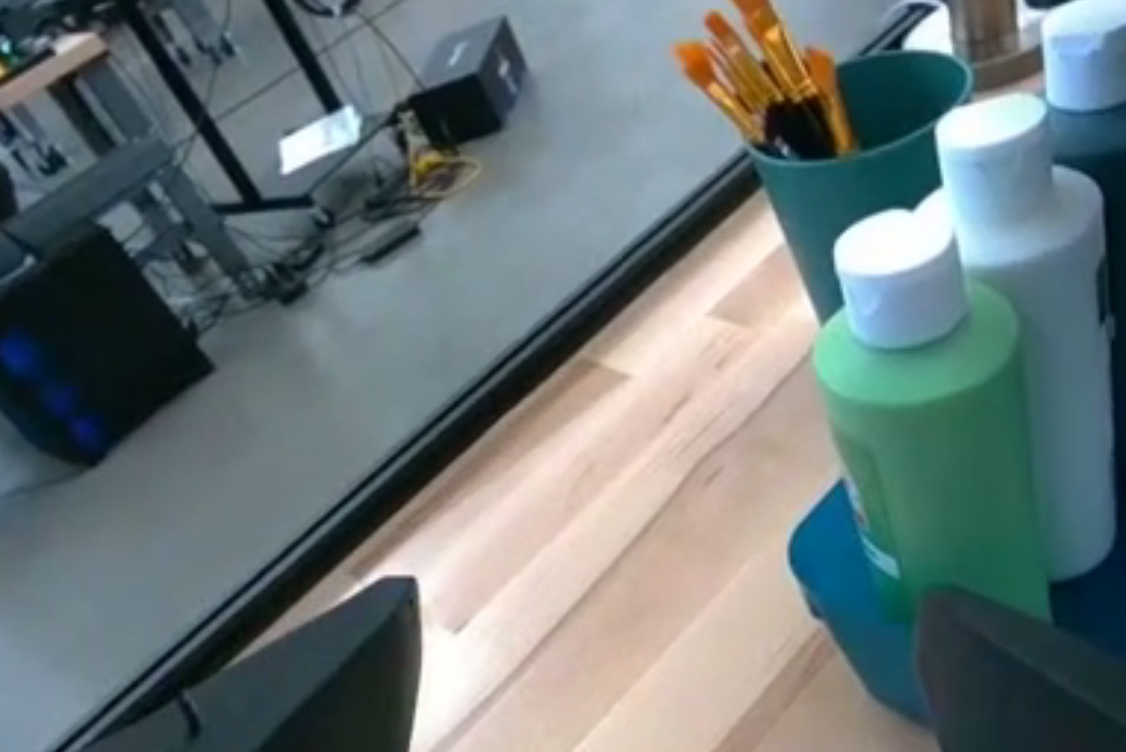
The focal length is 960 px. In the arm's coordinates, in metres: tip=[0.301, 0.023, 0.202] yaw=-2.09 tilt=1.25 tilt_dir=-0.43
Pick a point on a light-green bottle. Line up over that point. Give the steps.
Light-green bottle: pixel (929, 420)
Where the gripper would land: below the image
Gap right in the image ≈ 0.055 m
Gap up in the image ≈ 0.104 m
Image right, in the arm's axes = (cos(yaw), sin(yaw)) = (cos(-2.09), sin(-2.09)) = (-0.496, -0.868)
Image up, in the arm's axes = (-sin(yaw), cos(yaw)) = (0.868, -0.496)
Move = gap right · image right + gap up · image up = 0.055 · (-0.496, -0.868) + 0.104 · (0.868, -0.496) = (0.063, -0.099) m
Goal = tip + move = (0.301, 0.023) + (0.063, -0.099) = (0.364, -0.076) m
Length of the move = √(0.063² + (-0.099)²) = 0.117 m
Lined up before the move (within 0.02 m)? 0.117 ≥ 0.02, so no
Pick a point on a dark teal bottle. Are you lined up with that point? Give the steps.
Dark teal bottle: pixel (1124, 210)
Where the gripper would land: below the image
Gap right in the image ≈ 0.131 m
Gap up in the image ≈ 0.182 m
Image right, in the arm's axes = (cos(yaw), sin(yaw)) = (cos(-2.09), sin(-2.09)) = (-0.496, -0.868)
Image up, in the arm's axes = (-sin(yaw), cos(yaw)) = (0.868, -0.496)
Move = gap right · image right + gap up · image up = 0.131 · (-0.496, -0.868) + 0.182 · (0.868, -0.496) = (0.093, -0.204) m
Goal = tip + move = (0.301, 0.023) + (0.093, -0.204) = (0.394, -0.181) m
Length of the move = √(0.093² + (-0.204)²) = 0.224 m
Lined up (within 0.02 m)? 0.224 ≥ 0.02, so no
